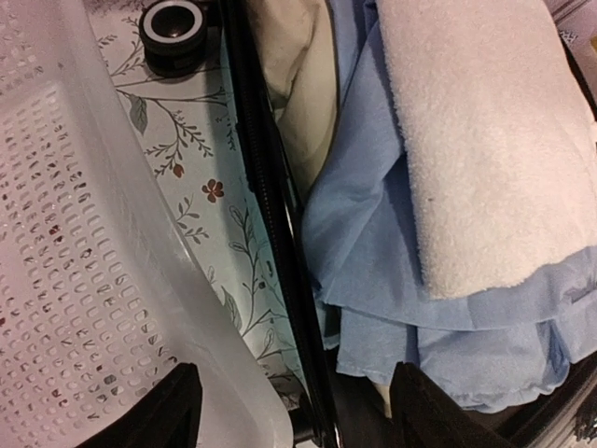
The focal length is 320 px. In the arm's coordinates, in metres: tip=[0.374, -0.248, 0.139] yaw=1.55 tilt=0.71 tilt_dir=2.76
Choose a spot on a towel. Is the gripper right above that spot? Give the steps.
Towel: pixel (492, 107)
Spot straight below the gripper: (244, 328)
Offset right in the image ≈ 0.074 m
Offset up in the image ≈ 0.098 m
Image right, in the arm's axes = (cos(yaw), sin(yaw)) = (cos(1.55), sin(1.55)) = (0.021, 1.000)
Image up, in the arm's axes = (-sin(yaw), cos(yaw)) = (-1.000, 0.021)
Move = offset right × image right + offset up × image up = 0.074 × (0.021, 1.000) + 0.098 × (-1.000, 0.021) = (-0.096, 0.076) m
Target = tip + move = (0.374, -0.248) + (-0.096, 0.076) = (0.278, -0.172) m
Distance to move = √((-0.096)² + 0.076²) = 0.122 m
Lined up (within 0.02 m)? 0.122 ≥ 0.02, so no
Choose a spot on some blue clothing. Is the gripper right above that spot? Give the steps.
Blue clothing: pixel (525, 331)
Spot straight below the gripper: (244, 328)
Offset right in the image ≈ 0.124 m
Offset up in the image ≈ 0.001 m
Image right, in the arm's axes = (cos(yaw), sin(yaw)) = (cos(1.55), sin(1.55)) = (0.021, 1.000)
Image up, in the arm's axes = (-sin(yaw), cos(yaw)) = (-1.000, 0.021)
Move = offset right × image right + offset up × image up = 0.124 × (0.021, 1.000) + 0.001 × (-1.000, 0.021) = (0.002, 0.124) m
Target = tip + move = (0.374, -0.248) + (0.002, 0.124) = (0.376, -0.124) m
Distance to move = √(0.002² + 0.124²) = 0.124 m
Lined up (within 0.02 m)? 0.124 ≥ 0.02, so no
